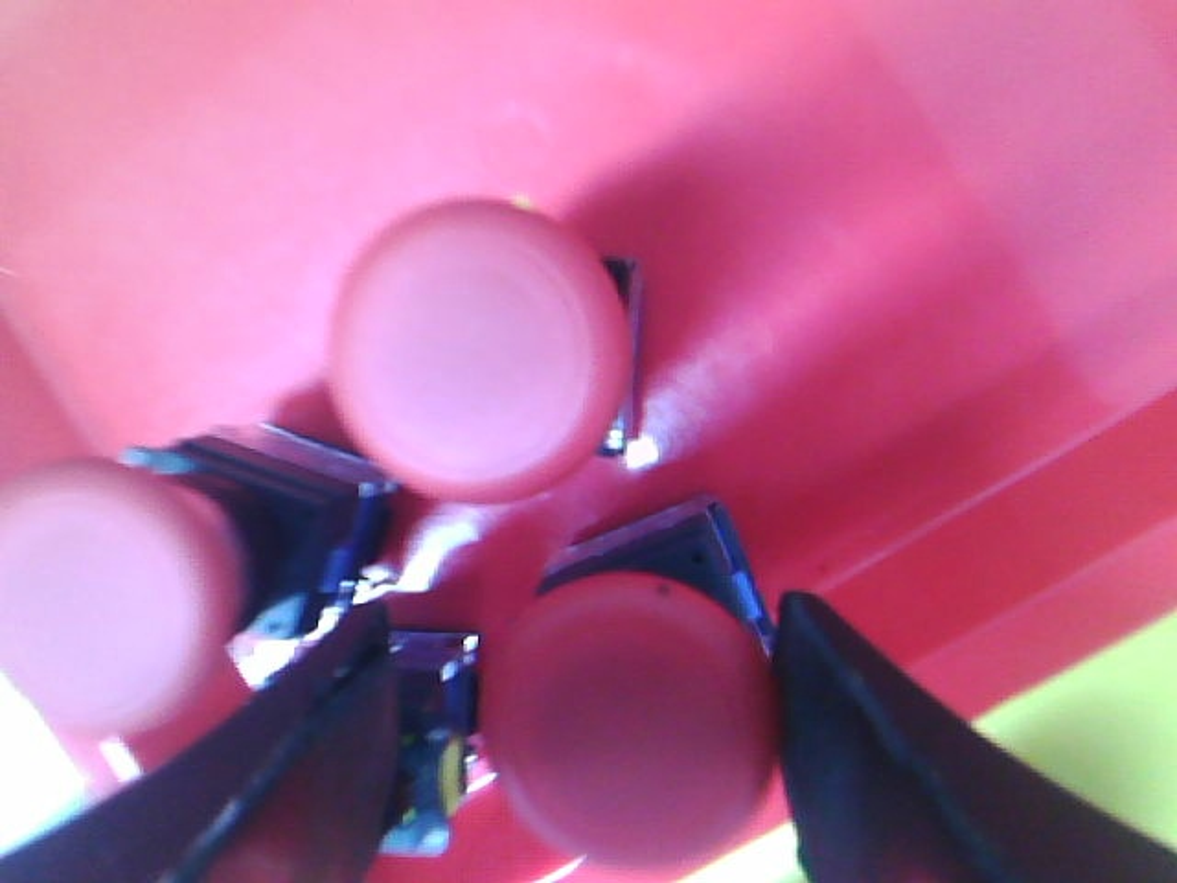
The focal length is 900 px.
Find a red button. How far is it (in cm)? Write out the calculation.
Pixel: (480, 348)
Edges: (412, 487), (546, 219)
Span in the image = √((546 − 412)² + (487 − 219)²) = 300 px
Real span ≈ 3.9 cm
Depth = focal length × real span / span in the image = 900 × 3.9 / 300 = 11.7 cm
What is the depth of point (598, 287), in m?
0.114
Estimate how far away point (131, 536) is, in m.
0.121
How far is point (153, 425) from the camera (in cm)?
20.1
